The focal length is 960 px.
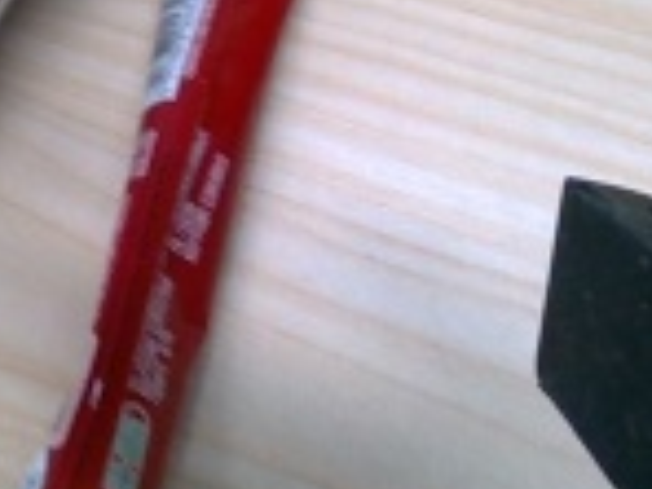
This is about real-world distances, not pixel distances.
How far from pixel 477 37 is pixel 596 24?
2.2cm

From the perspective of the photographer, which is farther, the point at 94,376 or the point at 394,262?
the point at 394,262

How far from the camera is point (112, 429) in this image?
127 mm

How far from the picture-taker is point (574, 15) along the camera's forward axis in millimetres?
186

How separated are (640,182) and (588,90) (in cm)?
1.9

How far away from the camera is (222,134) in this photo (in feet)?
0.520

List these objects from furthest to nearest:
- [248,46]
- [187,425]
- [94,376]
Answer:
1. [248,46]
2. [187,425]
3. [94,376]

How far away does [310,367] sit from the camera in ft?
0.505

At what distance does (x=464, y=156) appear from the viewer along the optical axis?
0.564 feet

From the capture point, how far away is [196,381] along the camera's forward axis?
15.2 cm

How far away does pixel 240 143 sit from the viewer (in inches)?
6.36

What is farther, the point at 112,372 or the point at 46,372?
the point at 46,372

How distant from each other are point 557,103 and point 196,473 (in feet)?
0.297

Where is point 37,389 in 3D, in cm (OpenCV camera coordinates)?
(-4.6, 2.3, 14.9)

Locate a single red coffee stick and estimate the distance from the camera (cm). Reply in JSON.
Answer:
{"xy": [151, 301], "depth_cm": 13.9}

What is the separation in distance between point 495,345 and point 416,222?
0.94 inches

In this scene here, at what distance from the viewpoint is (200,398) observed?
0.151m

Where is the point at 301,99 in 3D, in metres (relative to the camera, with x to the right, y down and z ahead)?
(-0.005, -0.027, 0.175)
